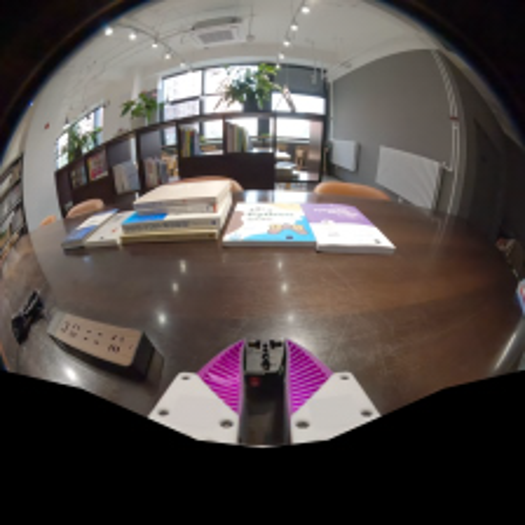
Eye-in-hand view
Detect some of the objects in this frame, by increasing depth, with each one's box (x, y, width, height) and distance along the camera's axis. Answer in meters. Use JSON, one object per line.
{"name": "thick book", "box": [122, 195, 110, 39], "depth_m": 0.429}
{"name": "thick book", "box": [120, 230, 100, 14], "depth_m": 0.437}
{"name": "thick book", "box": [134, 180, 98, 33], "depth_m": 0.446}
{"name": "thick book", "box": [84, 211, 50, 37], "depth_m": 0.470}
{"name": "thick book", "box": [302, 204, 94, 49], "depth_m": 0.473}
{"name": "thick book", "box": [223, 202, 93, 44], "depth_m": 0.490}
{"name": "orange chair", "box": [314, 183, 77, 19], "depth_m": 0.850}
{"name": "dark wooden bookshelf", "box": [54, 110, 272, 108], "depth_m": 1.477}
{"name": "white radiator", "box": [377, 148, 64, 61], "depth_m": 2.053}
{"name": "white radiator", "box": [330, 138, 29, 33], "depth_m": 4.331}

